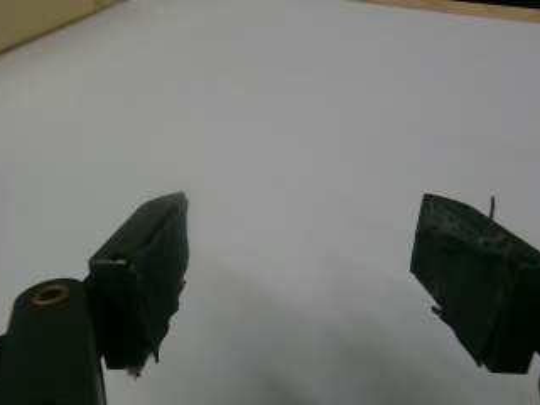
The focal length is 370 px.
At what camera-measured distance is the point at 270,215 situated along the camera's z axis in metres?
0.215

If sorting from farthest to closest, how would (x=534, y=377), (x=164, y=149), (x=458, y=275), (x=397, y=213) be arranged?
1. (x=164, y=149)
2. (x=397, y=213)
3. (x=534, y=377)
4. (x=458, y=275)

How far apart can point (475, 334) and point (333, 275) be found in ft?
0.360

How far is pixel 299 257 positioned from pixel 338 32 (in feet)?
0.931

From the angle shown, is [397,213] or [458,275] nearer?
[458,275]

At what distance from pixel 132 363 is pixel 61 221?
0.183 m

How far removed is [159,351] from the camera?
16.3 centimetres

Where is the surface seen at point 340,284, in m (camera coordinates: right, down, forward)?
(0.034, 0.040, 0.181)

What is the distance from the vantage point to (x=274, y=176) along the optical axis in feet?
0.778

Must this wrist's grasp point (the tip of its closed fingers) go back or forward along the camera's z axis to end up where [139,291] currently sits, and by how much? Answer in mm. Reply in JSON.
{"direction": "back", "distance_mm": 43}

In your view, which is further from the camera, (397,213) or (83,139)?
(83,139)

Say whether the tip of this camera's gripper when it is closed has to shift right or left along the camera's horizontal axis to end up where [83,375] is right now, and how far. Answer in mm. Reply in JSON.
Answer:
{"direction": "left", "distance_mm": 33}

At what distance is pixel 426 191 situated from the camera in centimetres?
21.9

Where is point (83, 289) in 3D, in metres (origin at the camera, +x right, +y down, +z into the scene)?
(-0.035, 0.016, 0.067)

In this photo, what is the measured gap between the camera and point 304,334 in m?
0.165

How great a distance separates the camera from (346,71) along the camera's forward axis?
0.323 m

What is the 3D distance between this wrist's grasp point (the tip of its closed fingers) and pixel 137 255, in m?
0.054

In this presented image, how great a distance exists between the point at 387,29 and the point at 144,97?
0.254 m

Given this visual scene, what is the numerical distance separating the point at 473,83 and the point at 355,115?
10.6 centimetres

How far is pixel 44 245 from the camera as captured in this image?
0.692 ft

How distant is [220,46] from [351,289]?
30.1 cm

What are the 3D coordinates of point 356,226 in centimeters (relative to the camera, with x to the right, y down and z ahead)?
(4.8, 1.4, 20.4)

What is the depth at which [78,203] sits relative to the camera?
0.768ft

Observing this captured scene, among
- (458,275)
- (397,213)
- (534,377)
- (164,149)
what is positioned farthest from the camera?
(164,149)

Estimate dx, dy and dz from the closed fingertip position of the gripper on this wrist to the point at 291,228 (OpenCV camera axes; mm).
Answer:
(5, 8, 95)

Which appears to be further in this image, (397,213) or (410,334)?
(397,213)

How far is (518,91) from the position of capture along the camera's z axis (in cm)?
28.4
